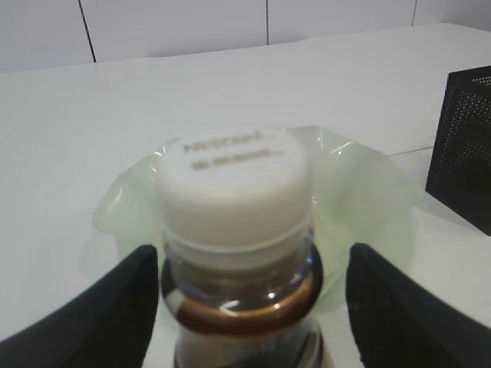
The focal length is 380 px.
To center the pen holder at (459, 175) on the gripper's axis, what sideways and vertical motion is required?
Right: 0.167 meters, down: 0.040 meters.
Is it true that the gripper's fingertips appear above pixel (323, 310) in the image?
Yes.
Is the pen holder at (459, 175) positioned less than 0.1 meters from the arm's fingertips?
No.
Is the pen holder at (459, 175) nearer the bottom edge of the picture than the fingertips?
No.
